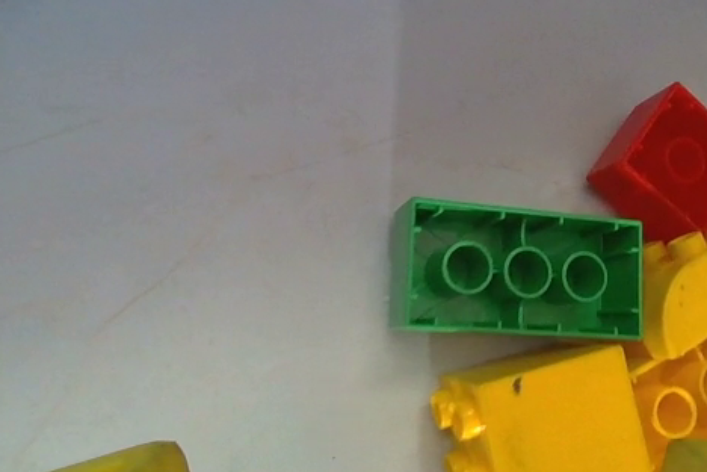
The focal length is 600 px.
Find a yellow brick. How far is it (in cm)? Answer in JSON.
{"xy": [546, 431], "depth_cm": 13.5}
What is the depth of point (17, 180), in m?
0.142
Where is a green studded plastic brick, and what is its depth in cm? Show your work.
Position in the image: (476, 267)
Edge pixels: (514, 331), (519, 209)
Apparent size = √((519 - 514)² + (331 - 209)²) = 122 px
Physical size ≈ 3.1 cm
Distance from the camera = focal length × physical size / apparent size = 600 × 3.1 / 122 = 15.2 cm
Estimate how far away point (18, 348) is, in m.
0.138
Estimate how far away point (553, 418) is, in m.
0.136
